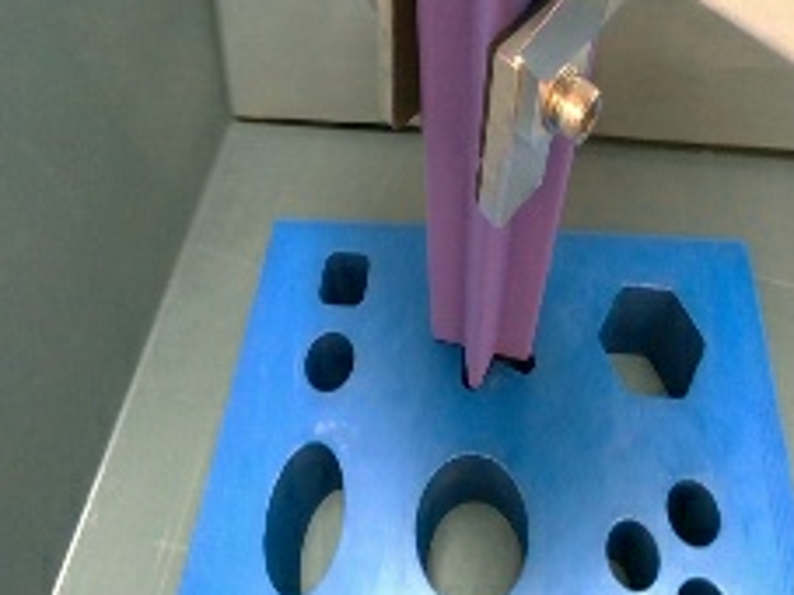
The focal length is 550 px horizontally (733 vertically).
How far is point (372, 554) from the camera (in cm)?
20.3
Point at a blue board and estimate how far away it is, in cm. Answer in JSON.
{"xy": [662, 544], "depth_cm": 19.5}
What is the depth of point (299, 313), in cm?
25.3
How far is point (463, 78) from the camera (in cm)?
13.8
